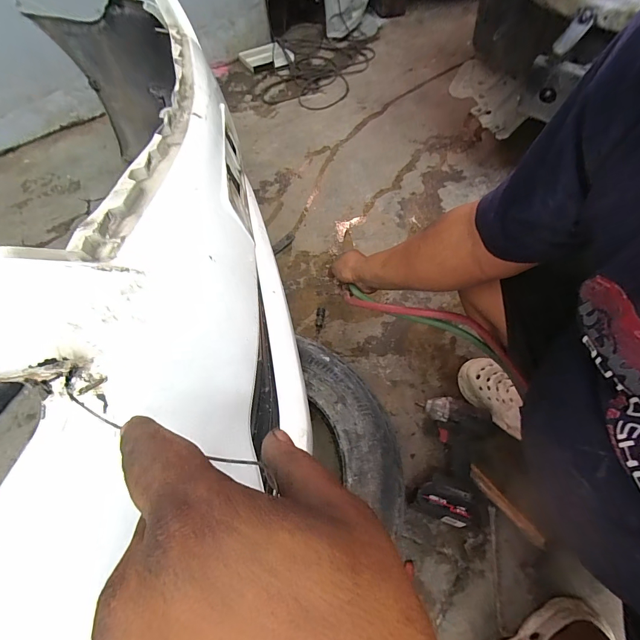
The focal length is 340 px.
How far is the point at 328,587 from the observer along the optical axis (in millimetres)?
87

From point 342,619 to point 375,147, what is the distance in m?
1.451

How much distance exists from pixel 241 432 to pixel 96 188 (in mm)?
1271

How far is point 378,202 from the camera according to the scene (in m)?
1.125

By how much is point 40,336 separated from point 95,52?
143.9cm

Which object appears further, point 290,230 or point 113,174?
point 113,174

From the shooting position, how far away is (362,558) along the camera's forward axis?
0.322 feet

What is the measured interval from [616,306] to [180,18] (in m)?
1.006

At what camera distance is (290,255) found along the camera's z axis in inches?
40.53

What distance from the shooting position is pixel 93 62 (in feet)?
3.882

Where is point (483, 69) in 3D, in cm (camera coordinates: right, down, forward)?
(51.5, -78.9, 108.2)

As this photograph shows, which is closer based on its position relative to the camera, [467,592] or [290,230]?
[467,592]

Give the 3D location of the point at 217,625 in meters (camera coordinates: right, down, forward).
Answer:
(-0.024, 0.072, 0.081)

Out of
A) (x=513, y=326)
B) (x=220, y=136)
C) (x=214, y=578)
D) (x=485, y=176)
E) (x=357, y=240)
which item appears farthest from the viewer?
(x=485, y=176)

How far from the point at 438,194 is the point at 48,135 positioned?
1.565m

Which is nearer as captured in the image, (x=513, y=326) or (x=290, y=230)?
(x=513, y=326)

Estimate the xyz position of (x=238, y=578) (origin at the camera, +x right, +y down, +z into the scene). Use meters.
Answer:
(-0.021, 0.065, 0.087)

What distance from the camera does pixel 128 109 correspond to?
46.41 inches

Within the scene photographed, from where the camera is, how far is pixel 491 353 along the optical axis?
0.587 metres

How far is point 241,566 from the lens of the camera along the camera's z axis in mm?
88

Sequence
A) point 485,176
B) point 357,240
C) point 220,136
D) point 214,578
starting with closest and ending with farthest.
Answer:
point 214,578, point 220,136, point 357,240, point 485,176

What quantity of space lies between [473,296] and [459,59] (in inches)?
64.71

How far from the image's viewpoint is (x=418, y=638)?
0.088 m
